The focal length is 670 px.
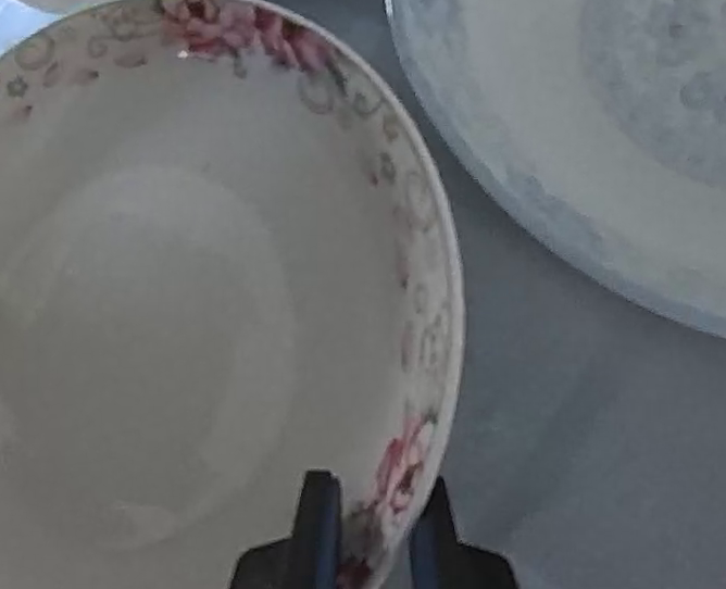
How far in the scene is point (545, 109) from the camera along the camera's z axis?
15.3 cm

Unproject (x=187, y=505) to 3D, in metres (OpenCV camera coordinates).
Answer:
(-0.042, 0.050, 0.148)

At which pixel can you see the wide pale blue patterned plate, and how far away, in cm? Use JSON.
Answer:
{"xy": [713, 62], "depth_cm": 15.1}

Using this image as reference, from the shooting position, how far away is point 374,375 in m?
0.138

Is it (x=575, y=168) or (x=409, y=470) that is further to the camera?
(x=575, y=168)

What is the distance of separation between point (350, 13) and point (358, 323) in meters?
0.097

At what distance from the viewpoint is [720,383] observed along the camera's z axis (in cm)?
13.5

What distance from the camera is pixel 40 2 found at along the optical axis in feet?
0.587

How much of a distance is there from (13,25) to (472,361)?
214 mm

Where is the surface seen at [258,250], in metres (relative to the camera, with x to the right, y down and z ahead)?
(-0.025, -0.011, 0.158)

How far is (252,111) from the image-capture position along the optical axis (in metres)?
0.157

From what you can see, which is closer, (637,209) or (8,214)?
(637,209)

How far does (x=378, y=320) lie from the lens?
5.54 inches

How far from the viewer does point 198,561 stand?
0.461 ft

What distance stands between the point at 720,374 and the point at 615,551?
4.7 centimetres

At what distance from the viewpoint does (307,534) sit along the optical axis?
0.096m

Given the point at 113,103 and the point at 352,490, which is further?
the point at 113,103
